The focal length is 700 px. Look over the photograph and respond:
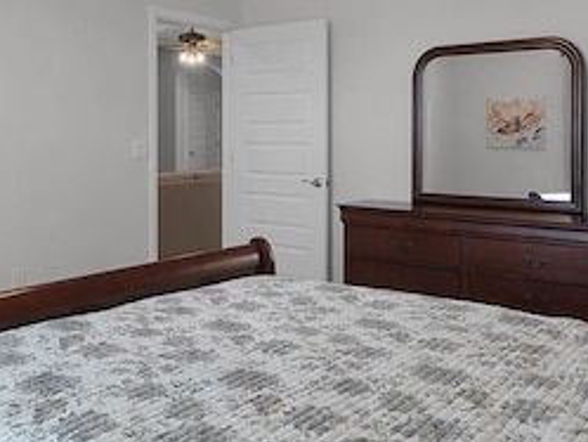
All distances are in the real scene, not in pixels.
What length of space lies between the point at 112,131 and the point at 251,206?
127 cm

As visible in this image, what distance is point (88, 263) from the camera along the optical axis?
411 centimetres

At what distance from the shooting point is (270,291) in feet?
8.15

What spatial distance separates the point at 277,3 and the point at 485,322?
3.42 m

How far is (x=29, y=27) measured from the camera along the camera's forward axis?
12.0 feet

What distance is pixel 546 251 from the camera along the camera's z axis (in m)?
3.68

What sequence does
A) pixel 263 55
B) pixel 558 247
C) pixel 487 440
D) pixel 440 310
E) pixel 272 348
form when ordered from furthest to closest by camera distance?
pixel 263 55 → pixel 558 247 → pixel 440 310 → pixel 272 348 → pixel 487 440

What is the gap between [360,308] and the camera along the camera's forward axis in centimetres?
233

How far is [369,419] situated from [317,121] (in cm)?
345

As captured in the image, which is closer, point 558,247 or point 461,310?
point 461,310

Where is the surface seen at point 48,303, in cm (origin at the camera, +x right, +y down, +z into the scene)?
(-76, 25, 212)

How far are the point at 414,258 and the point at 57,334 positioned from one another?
254 centimetres

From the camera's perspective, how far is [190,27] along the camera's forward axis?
15.6ft

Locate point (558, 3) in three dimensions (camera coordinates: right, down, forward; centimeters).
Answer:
(145, -122, 394)

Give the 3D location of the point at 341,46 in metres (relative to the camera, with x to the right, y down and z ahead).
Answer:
(0.31, -1.20, 4.71)

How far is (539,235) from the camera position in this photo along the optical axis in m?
3.69

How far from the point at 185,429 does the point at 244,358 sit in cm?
45

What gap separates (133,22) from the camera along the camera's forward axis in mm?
4255

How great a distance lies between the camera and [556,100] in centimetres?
401

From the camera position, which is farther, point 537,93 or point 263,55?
point 263,55

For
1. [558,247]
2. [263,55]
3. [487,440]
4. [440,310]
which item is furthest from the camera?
[263,55]

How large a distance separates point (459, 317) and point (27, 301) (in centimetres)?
130

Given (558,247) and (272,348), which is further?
(558,247)
